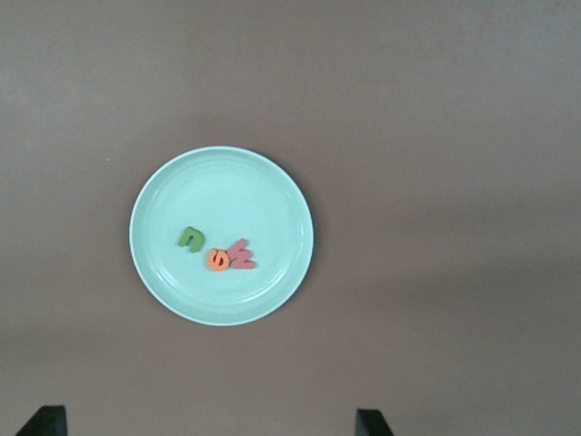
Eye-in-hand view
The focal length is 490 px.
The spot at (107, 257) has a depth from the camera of 0.553 meters.
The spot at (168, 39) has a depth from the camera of 0.512 meters.
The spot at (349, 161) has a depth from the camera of 0.542 meters.
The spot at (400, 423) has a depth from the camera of 0.602 meters.
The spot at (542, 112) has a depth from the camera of 0.540 meters.
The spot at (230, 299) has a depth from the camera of 0.559 meters.
